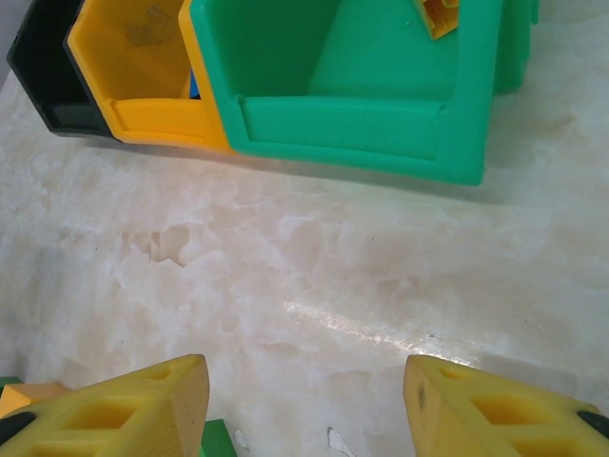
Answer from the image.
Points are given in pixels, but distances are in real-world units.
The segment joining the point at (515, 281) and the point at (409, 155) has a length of 6 centimeters.
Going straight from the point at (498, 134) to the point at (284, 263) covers 11 centimeters.
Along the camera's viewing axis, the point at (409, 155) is 14 centimeters out.
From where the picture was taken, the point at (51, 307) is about 30 centimeters away.
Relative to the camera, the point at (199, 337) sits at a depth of 21 centimeters.
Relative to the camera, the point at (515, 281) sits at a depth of 14 centimeters.
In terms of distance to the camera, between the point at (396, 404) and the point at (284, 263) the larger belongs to the point at (284, 263).
